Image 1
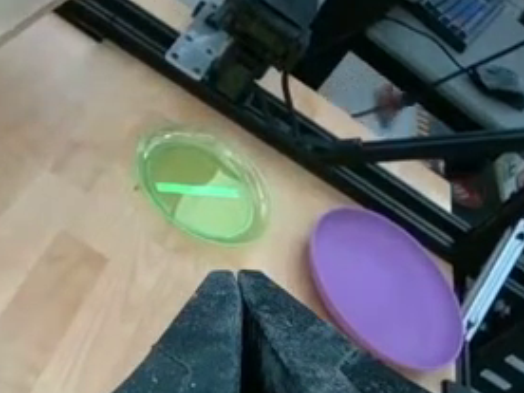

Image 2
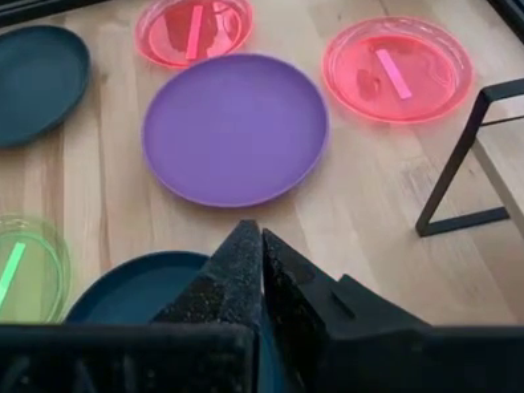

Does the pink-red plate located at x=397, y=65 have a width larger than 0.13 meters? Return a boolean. true
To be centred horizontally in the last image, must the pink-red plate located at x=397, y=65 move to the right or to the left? left
